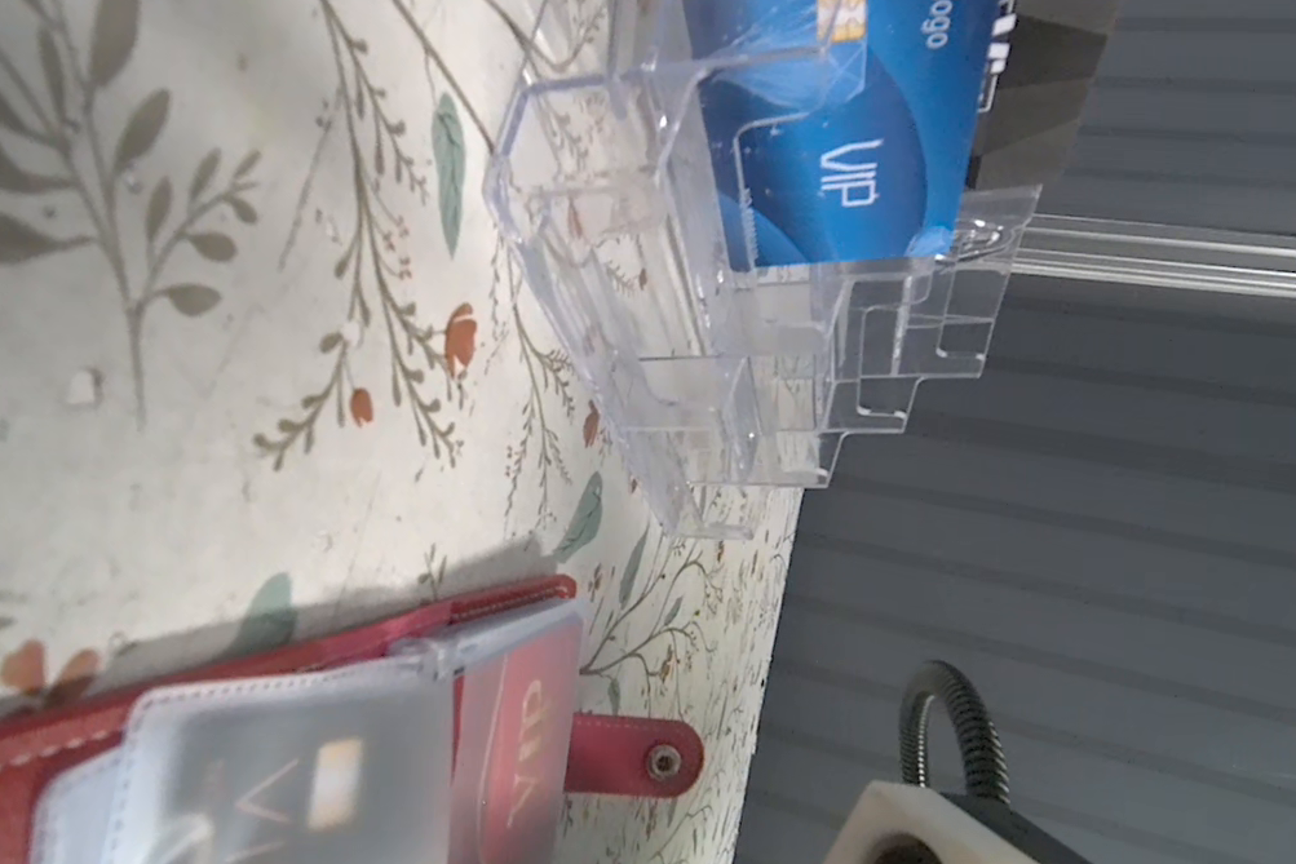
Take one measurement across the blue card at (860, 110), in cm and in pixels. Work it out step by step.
Physical size ≈ 5.3 cm
Edge pixels: (707, 132), (982, 93)
Size in pixels = √((982 - 707)² + (132 - 93)²) = 278 px
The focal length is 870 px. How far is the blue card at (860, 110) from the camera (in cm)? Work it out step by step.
Distance from the camera = focal length × physical size / size in pixels = 870 × 5.3 / 278 = 16.6 cm
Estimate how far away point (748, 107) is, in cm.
17.8
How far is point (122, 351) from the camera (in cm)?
9.0
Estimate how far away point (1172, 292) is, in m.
0.750
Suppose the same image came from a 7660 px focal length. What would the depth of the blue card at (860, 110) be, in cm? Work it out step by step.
Distance from the camera = focal length × physical size / size in pixels = 7660 × 5.3 / 278 = 146.0 cm
